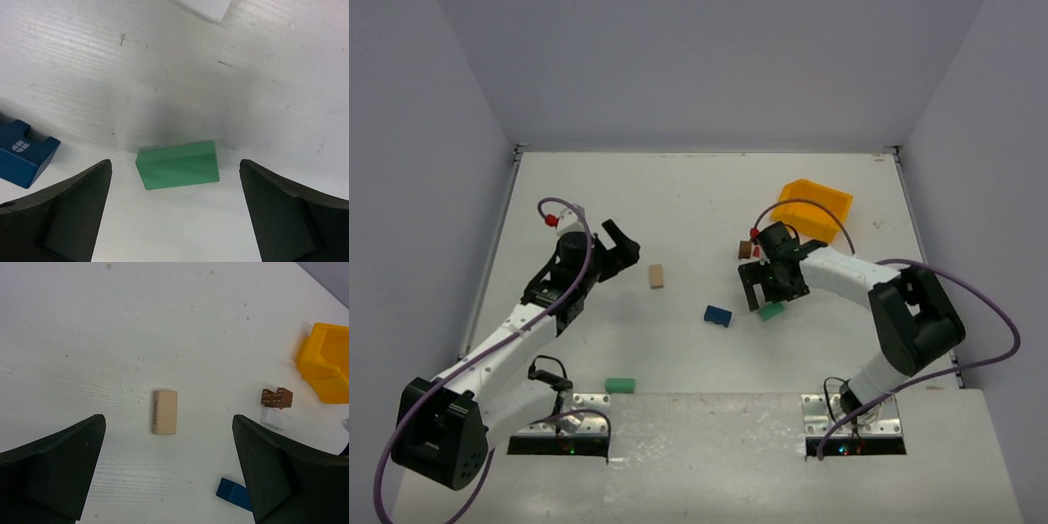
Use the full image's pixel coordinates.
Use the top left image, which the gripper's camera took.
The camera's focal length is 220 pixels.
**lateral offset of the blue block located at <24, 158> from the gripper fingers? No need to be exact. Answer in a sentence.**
It comes to 100 millimetres left.

